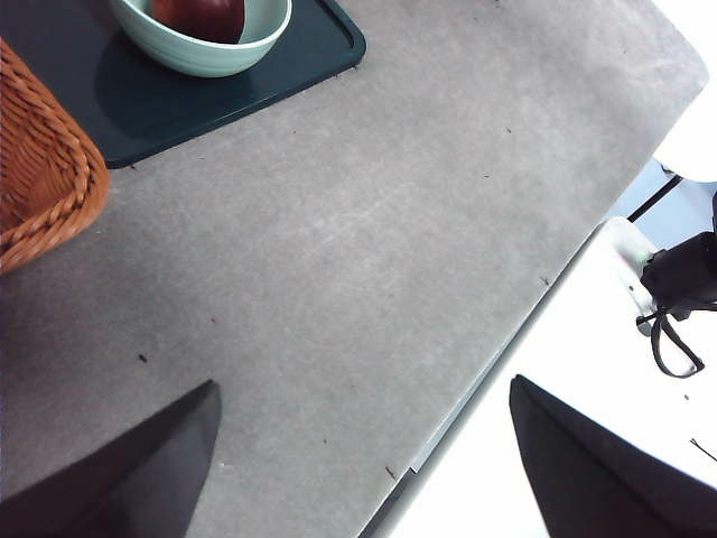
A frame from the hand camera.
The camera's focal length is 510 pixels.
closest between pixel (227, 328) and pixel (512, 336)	pixel (227, 328)
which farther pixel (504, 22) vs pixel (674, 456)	pixel (504, 22)
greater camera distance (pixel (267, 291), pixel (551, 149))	pixel (551, 149)
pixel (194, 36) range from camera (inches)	13
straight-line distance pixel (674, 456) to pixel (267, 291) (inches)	14
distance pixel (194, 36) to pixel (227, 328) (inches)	8
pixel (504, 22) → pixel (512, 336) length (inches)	15
